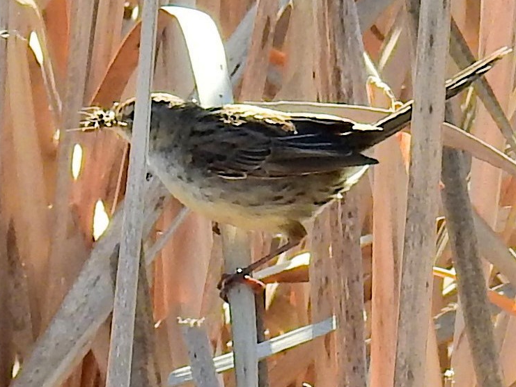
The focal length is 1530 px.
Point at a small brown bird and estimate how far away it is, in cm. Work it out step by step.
Pixel: (260, 158)
Edges: (83, 128), (506, 52)
Size in pixels = √((506 − 83)² + (128 − 52)²) = 430 px
True size ≈ 14.8 cm
Distance from the camera = focal length × true size / size in pixels = 1530 × 14.8 / 430 = 52.7 cm
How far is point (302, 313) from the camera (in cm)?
55.1
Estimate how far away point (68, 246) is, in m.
0.506
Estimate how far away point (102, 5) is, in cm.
50.8
